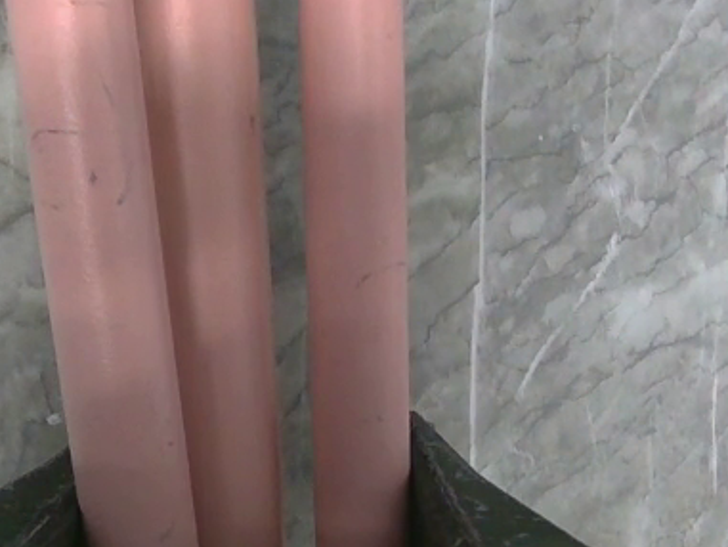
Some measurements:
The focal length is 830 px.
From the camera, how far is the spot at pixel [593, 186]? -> It's 0.197 m away.
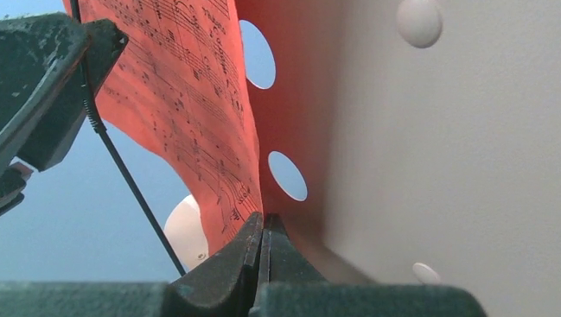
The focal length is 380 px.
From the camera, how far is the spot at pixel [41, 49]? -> It's 0.120 m away.
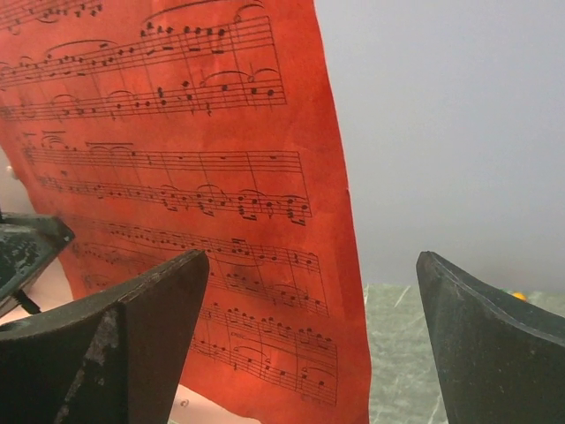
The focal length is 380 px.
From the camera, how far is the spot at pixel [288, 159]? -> It's 0.119 m away.
